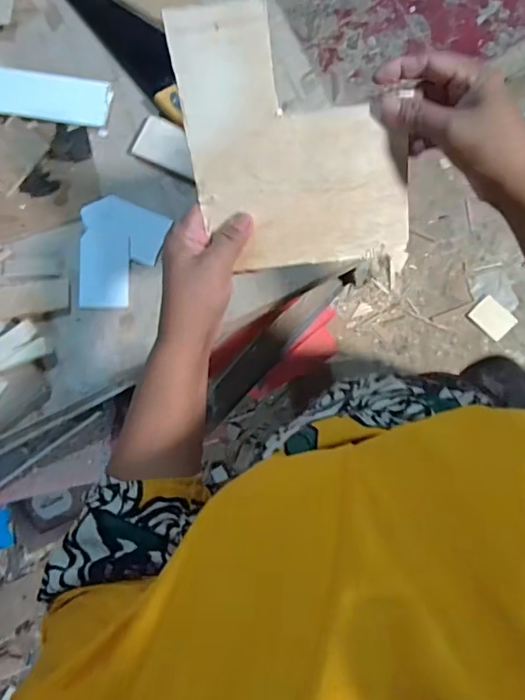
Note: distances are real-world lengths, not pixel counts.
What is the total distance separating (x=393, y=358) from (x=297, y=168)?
952 millimetres

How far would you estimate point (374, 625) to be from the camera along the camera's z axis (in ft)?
0.627

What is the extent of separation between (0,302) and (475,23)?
3.953 feet

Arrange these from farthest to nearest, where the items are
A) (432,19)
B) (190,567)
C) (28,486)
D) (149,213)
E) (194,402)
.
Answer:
(432,19), (28,486), (149,213), (194,402), (190,567)

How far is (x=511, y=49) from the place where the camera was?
1.111 meters

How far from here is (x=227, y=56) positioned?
338 mm

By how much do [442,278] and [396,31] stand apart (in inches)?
24.25

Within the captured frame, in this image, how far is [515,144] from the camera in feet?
1.048

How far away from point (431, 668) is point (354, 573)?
0.049 m

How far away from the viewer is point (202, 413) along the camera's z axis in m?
0.415

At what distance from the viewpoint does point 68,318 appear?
648 mm

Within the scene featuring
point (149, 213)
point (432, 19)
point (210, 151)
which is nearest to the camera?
point (210, 151)

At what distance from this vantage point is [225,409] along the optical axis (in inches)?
30.91

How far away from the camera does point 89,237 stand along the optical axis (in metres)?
0.650

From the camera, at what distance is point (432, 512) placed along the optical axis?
0.754ft

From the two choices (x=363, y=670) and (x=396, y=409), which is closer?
(x=363, y=670)

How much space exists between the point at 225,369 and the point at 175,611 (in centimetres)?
49.3

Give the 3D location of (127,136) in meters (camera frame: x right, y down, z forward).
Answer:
(-0.176, -0.281, 0.655)

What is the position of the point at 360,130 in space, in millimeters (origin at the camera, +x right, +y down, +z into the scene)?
(75, -166, 366)

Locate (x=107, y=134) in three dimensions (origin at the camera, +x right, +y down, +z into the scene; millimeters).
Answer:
(-202, -285, 658)

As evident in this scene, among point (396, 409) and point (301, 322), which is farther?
point (301, 322)

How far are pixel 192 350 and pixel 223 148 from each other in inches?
6.10

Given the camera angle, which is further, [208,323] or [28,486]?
[28,486]
